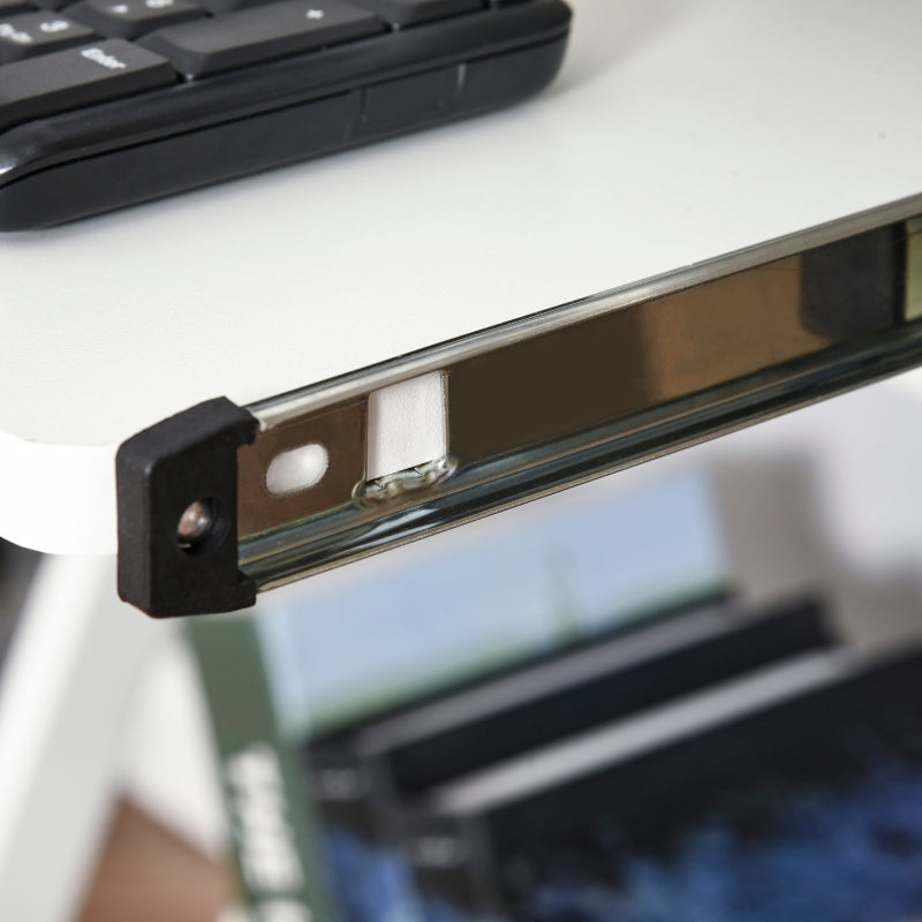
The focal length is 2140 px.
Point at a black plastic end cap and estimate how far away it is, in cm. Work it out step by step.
Pixel: (182, 513)
Edge pixels: (171, 617), (191, 407)
Apparent size = √((191 − 171)² + (617 − 407)²) = 211 px
Real size ≈ 3.3 cm
Depth = focal length × real size ÷ apparent size = 2140 × 3.3 ÷ 211 = 33.5 cm
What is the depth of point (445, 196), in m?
0.42
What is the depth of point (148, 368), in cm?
35.6
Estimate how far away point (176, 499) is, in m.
0.33
